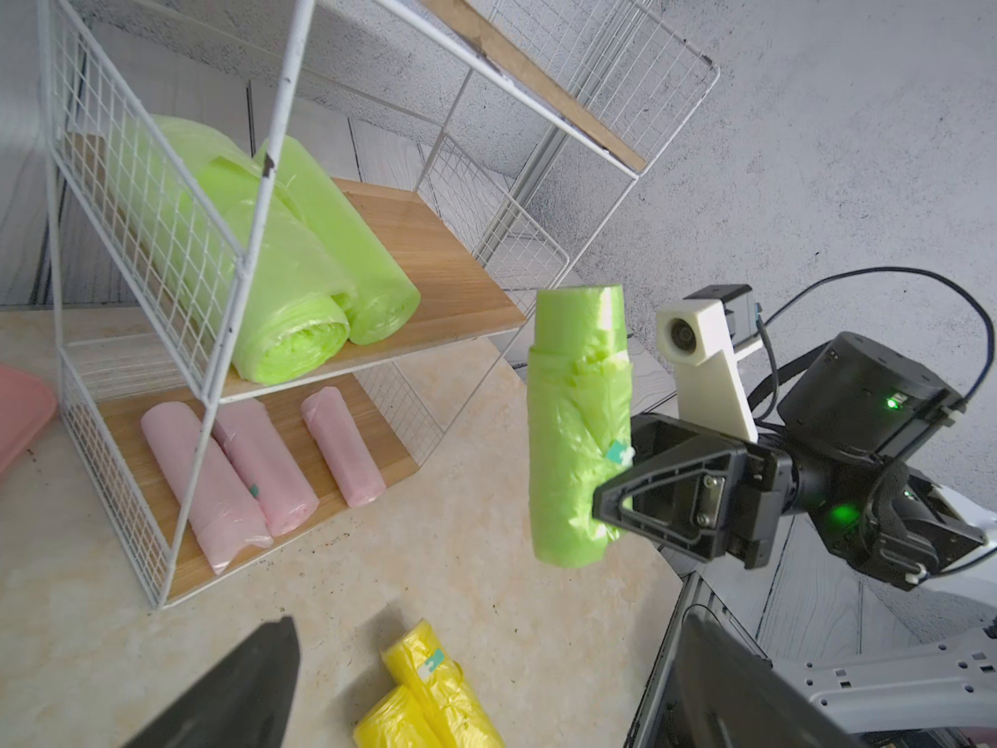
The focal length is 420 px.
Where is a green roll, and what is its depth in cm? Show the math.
Position in the image: (580, 367)
Endpoints: (578, 286), (582, 565)
Size in pixels = sqrt((582 - 578)^2 + (565 - 286)^2) = 279 px
Real size: about 12.4 cm
Depth = focal length * real size / size in pixels = 420 * 12.4 / 279 = 18.7 cm
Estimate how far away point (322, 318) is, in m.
0.197
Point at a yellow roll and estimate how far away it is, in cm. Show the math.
Position in the image: (422, 668)
Endpoints: (423, 712), (465, 681)
Size in pixels = sqrt((465 - 423)^2 + (712 - 681)^2) = 52 px
Real size: about 4.3 cm
Depth = focal length * real size / size in pixels = 420 * 4.3 / 52 = 34.7 cm
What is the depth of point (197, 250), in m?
0.180
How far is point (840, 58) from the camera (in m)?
0.551
